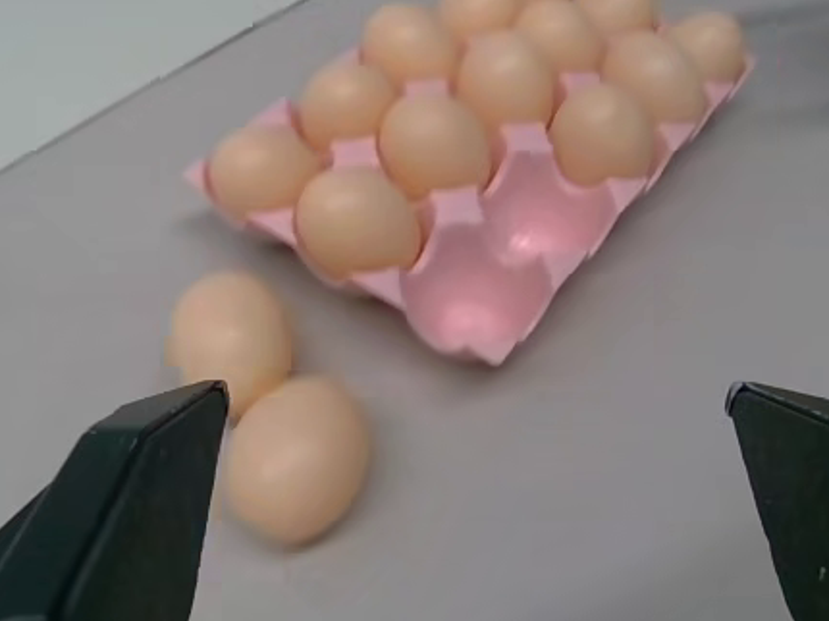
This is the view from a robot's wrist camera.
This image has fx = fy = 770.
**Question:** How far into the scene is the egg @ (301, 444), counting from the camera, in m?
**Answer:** around 0.193m

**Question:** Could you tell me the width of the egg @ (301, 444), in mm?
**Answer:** around 37mm

